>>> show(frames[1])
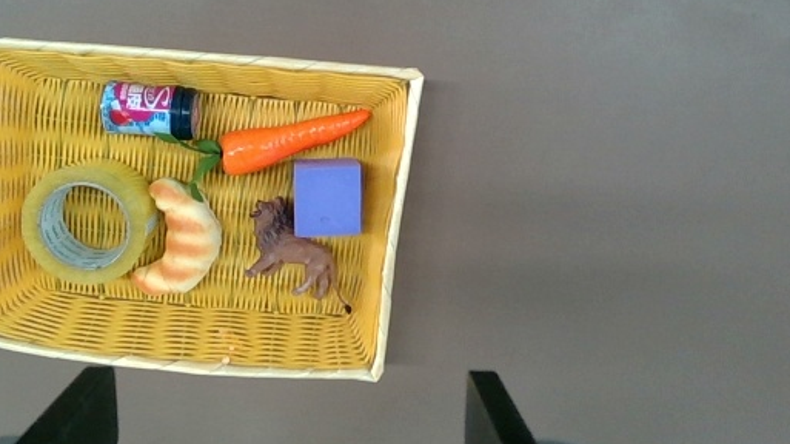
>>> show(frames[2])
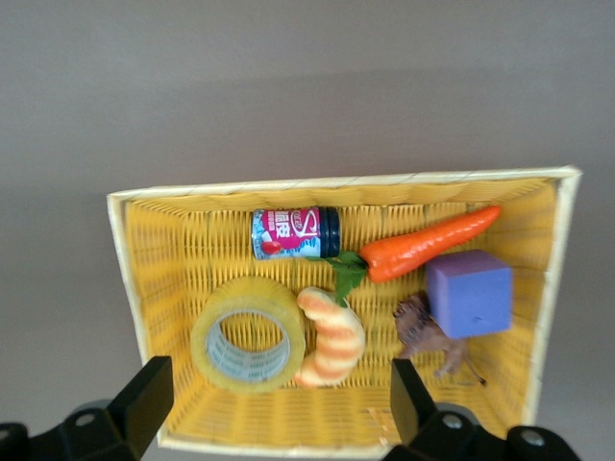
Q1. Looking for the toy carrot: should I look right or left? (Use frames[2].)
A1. right

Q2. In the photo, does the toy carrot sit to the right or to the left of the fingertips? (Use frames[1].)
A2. left

